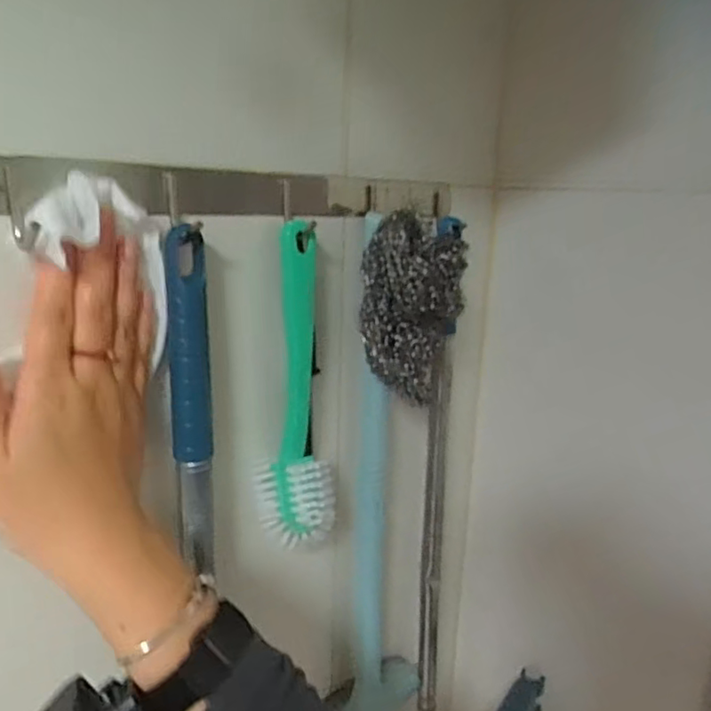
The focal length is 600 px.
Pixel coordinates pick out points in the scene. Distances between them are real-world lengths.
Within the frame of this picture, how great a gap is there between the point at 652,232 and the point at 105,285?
1.744ft

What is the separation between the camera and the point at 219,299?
37.8cm

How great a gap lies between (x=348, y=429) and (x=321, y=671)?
221 millimetres

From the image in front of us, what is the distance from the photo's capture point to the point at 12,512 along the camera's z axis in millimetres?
264

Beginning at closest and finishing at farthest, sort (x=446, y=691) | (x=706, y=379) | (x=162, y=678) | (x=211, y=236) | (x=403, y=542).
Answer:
(x=162, y=678)
(x=211, y=236)
(x=706, y=379)
(x=403, y=542)
(x=446, y=691)

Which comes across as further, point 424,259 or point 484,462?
point 484,462

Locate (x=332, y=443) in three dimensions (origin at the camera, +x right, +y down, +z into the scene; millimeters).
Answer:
(-18, 69, 470)

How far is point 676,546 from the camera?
1.744ft

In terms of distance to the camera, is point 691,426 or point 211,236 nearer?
point 211,236

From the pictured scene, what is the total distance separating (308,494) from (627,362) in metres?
0.383

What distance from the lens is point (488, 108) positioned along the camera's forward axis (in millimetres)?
537

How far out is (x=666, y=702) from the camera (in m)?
0.578

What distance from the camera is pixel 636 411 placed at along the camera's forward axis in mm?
585

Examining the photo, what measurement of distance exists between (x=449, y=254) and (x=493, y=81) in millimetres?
228

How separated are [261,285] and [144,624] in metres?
0.202

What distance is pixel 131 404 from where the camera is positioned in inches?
12.36

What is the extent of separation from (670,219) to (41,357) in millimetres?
556

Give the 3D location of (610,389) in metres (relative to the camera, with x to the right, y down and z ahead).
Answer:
(0.267, 0.036, 0.628)

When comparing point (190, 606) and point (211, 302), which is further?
point (211, 302)

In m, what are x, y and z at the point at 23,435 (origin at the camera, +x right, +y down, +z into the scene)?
(-0.148, 0.036, 0.267)

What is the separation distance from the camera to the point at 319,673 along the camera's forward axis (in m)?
0.516

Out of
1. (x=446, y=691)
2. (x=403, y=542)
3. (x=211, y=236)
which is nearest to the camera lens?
(x=211, y=236)

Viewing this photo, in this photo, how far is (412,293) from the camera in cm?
39.5
